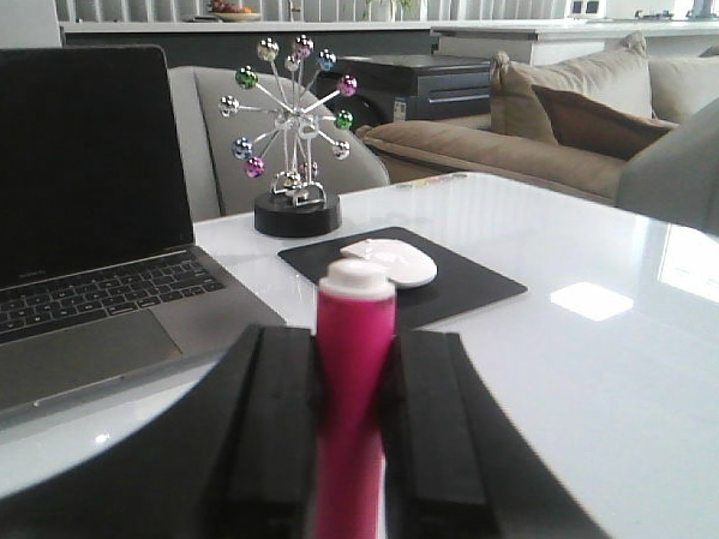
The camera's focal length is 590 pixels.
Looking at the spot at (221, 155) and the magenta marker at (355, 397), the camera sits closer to the magenta marker at (355, 397).
